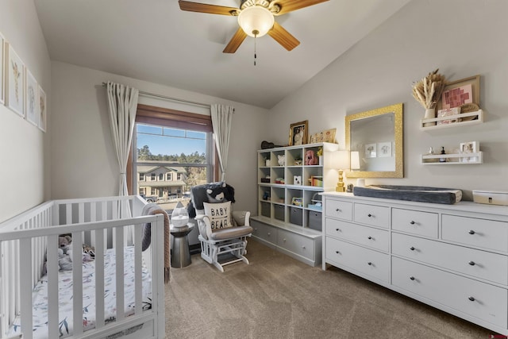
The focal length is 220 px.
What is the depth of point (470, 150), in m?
1.94
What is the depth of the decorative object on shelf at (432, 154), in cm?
218.0
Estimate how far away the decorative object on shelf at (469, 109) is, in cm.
195.2
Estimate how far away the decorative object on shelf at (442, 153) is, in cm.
209.6
